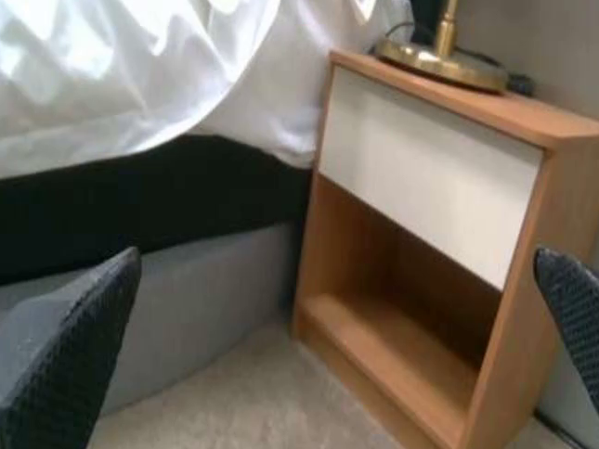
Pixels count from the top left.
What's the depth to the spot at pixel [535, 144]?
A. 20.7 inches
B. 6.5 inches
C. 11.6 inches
A.
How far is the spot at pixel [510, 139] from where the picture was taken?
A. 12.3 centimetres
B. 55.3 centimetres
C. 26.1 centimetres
B.
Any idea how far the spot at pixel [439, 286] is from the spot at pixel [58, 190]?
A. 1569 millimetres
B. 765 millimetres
B.
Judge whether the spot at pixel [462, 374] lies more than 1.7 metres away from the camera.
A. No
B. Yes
A.
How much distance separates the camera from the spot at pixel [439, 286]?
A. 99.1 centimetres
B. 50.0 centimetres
A.
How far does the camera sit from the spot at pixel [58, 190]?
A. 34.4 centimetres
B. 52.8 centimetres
B.
